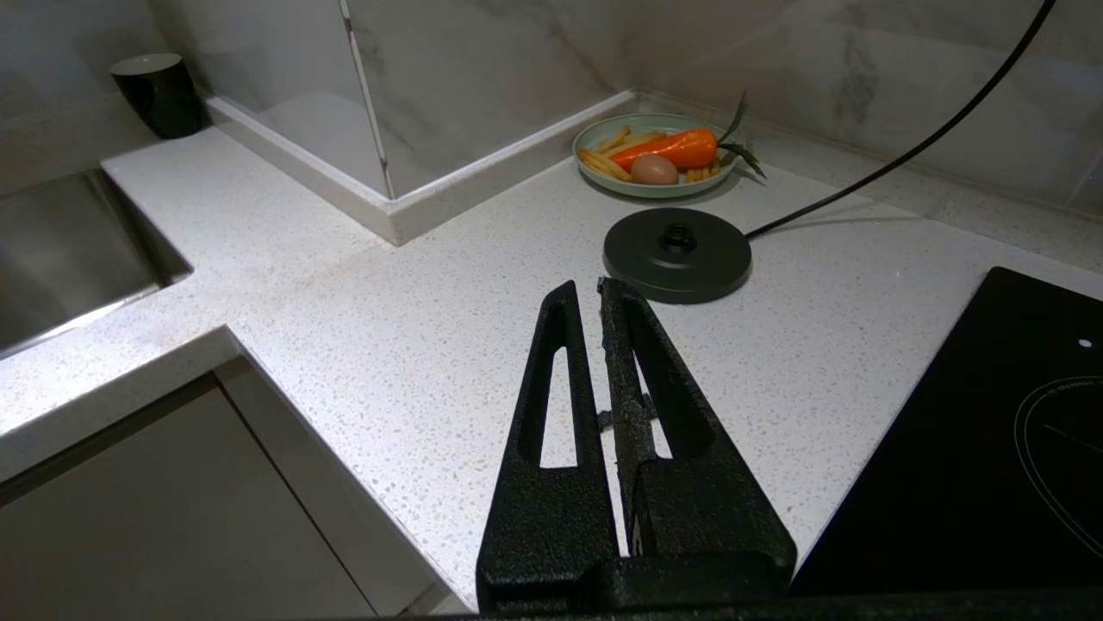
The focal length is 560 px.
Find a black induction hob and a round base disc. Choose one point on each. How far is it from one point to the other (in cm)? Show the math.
Black induction hob: at (970, 511), depth ≈ 33.6 cm
Round base disc: at (676, 248), depth ≈ 52.4 cm
Difference in the image plane ≈ 23.0 cm
Depth difference = 52.4 - 33.6 = 18.8 cm
Total distance = sqrt(difference in the image plane^2 + depth difference^2) = sqrt(23.0^2 + 18.8^2) = 29.7 cm
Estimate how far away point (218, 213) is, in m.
0.645
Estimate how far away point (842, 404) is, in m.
0.406
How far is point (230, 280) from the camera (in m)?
0.549
